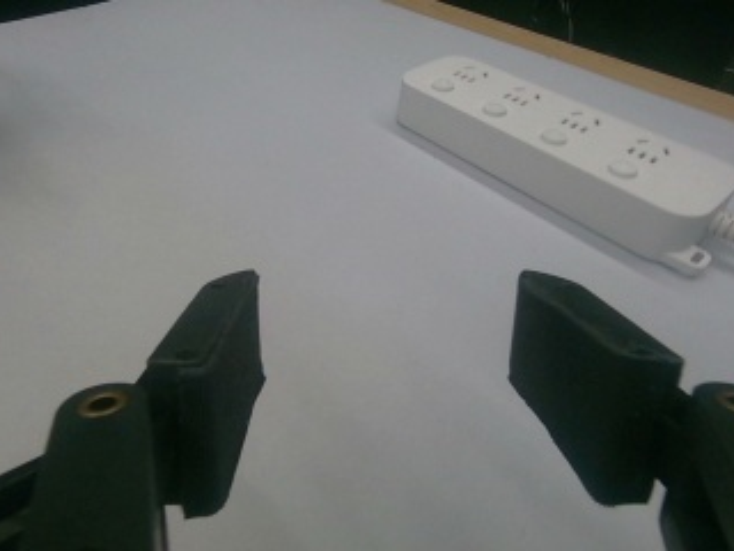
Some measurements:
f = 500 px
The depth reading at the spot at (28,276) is 9.1 in.
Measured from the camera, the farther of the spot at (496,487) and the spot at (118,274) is the spot at (118,274).
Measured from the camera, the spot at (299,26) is 18.8 in away.
